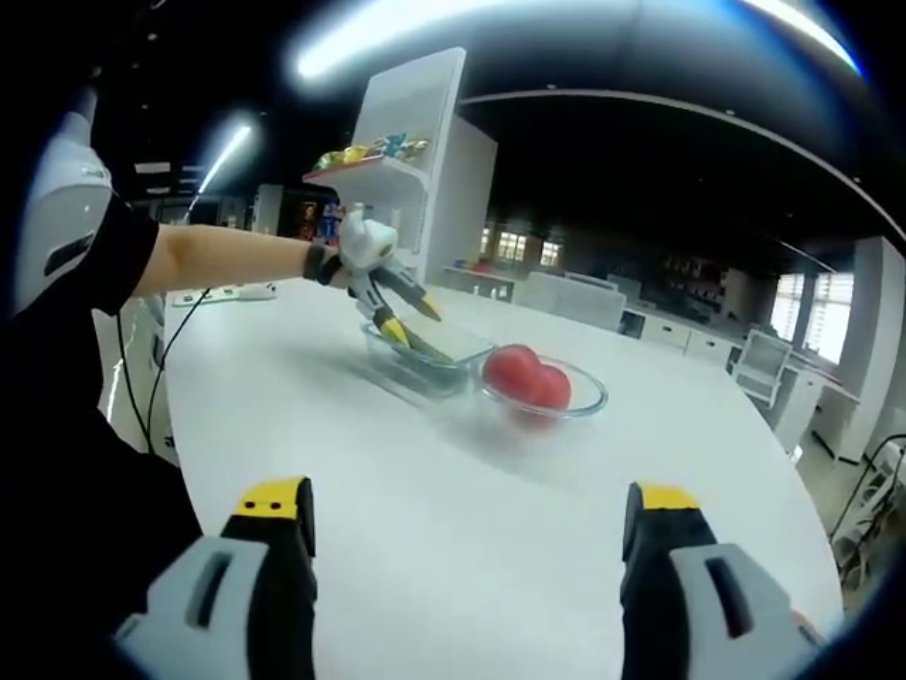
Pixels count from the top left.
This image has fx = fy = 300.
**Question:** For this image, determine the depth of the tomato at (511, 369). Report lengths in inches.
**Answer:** Roughly 11.8 inches

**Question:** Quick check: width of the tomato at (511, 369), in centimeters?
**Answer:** Roughly 5.5 centimeters

